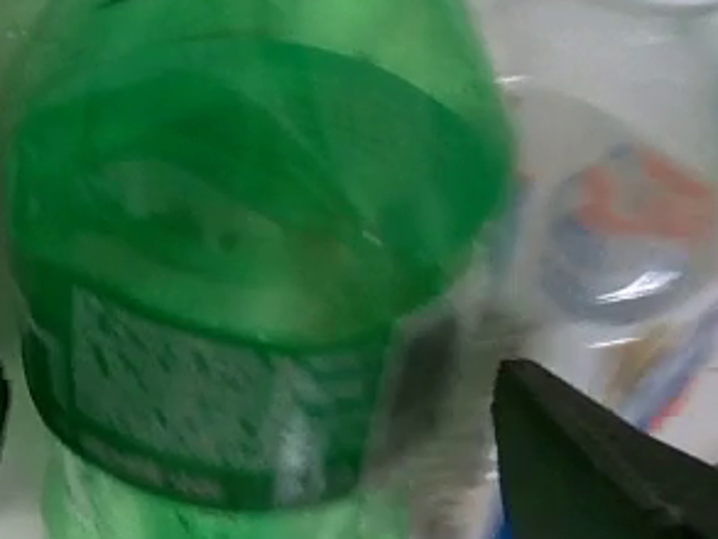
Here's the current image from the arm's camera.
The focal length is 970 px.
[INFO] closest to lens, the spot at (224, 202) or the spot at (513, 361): the spot at (224, 202)
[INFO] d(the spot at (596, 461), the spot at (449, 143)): 40 millimeters
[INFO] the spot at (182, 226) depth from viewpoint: 102 millimeters
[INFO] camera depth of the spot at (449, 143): 115 millimeters
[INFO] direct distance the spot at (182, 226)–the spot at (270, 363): 19 millimeters
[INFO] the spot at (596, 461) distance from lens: 102 millimeters
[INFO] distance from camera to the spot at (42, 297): 109 millimeters
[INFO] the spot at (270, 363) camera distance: 108 millimeters
